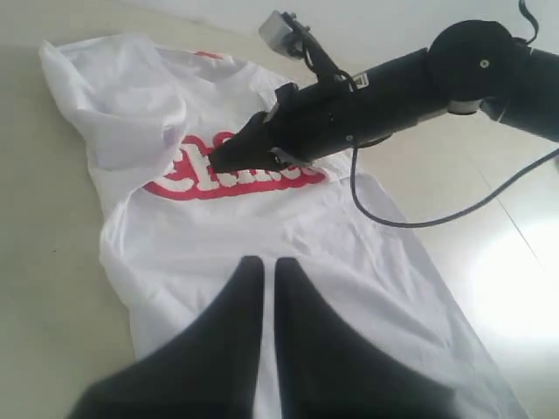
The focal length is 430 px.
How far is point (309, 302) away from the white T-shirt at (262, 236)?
Approx. 0.394 metres

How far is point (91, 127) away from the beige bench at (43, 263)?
Approx. 0.143 metres

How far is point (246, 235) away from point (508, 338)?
Approx. 0.430 metres

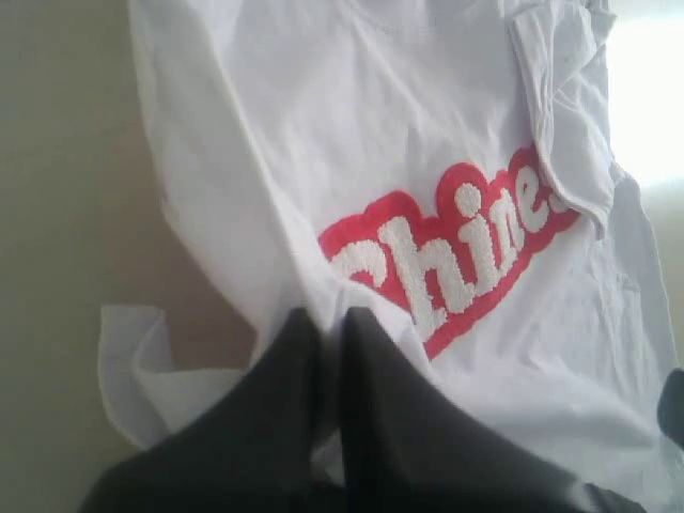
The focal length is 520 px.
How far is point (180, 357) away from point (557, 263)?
Approx. 0.263 metres

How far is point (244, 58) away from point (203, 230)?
Approx. 0.065 metres

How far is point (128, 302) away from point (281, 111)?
Approx. 0.086 metres

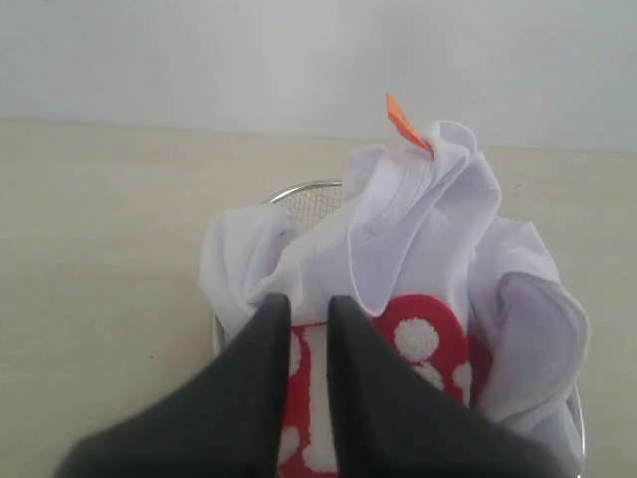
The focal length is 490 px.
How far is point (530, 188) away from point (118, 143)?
Approx. 0.509 metres

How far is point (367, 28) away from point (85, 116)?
Approx. 0.385 metres

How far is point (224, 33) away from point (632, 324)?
Approx. 0.526 metres

